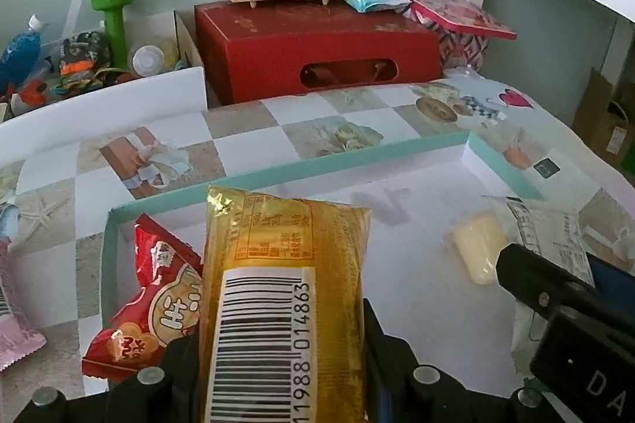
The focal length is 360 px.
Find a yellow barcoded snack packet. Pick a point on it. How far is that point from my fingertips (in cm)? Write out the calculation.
Where the fingertips would meet: at (283, 310), depth ~ 13.1 cm
Yellow barcoded snack packet: at (280, 322), depth ~ 8.5 cm
Ahead = object depth - fingertip depth = 8.5 - 13.1 = -4.6 cm
Right of the fingertips ~ 0.0 cm
Down from the fingertips ~ -0.9 cm
Straight-line distance = sqrt(ahead**2 + right**2 + down**2) = sqrt((-4.6)**2 + 0.0**2 + (-0.9)**2) = 4.7 cm
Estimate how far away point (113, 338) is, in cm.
13.0
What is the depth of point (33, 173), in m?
0.265
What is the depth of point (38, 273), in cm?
20.6
